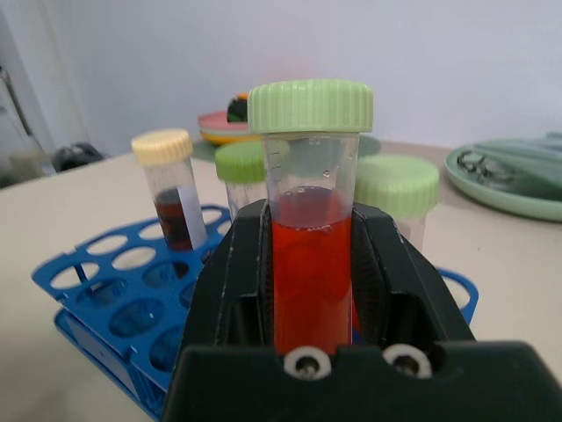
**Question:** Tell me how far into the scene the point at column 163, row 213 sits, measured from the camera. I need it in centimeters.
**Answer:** 21.1 centimeters

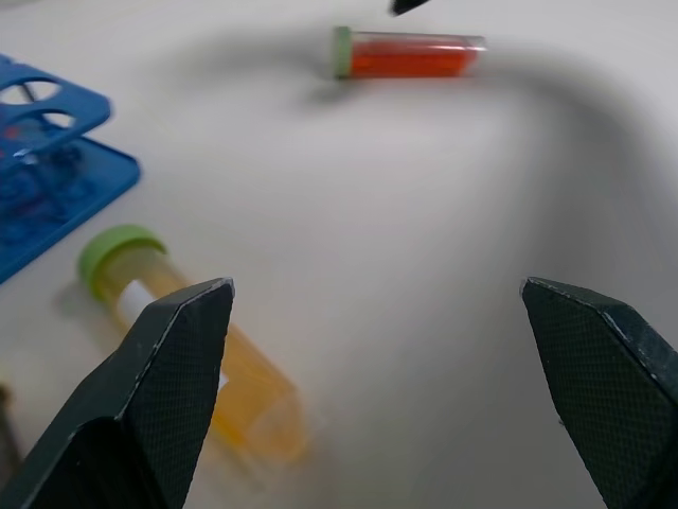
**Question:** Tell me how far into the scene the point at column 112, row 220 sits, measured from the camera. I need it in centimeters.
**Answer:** 21.2 centimeters

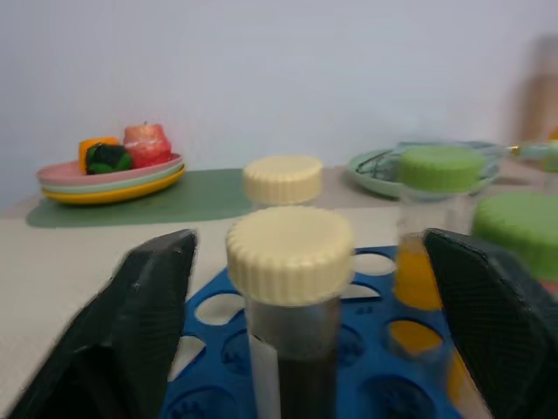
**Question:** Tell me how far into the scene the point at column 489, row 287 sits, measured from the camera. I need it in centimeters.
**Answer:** 7.0 centimeters

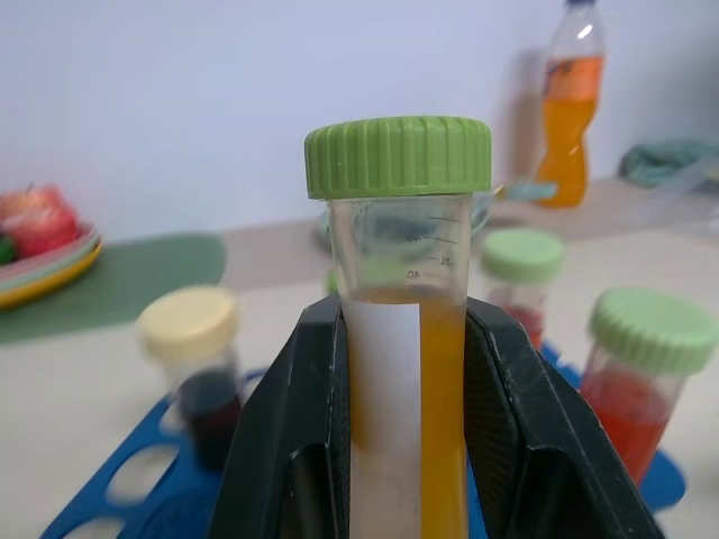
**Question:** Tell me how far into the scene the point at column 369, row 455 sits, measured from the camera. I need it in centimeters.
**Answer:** 8.5 centimeters

